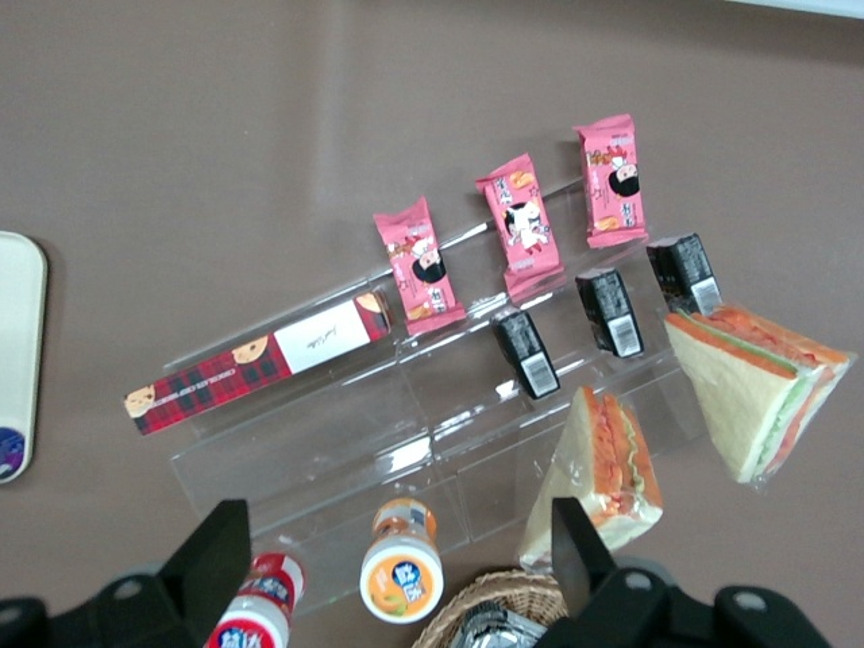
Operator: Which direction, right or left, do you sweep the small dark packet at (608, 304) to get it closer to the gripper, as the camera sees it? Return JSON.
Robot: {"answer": "left"}
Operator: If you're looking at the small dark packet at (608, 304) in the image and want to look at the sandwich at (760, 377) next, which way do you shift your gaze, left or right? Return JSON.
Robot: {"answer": "right"}
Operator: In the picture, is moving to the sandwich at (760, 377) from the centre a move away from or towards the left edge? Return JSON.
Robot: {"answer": "away from"}
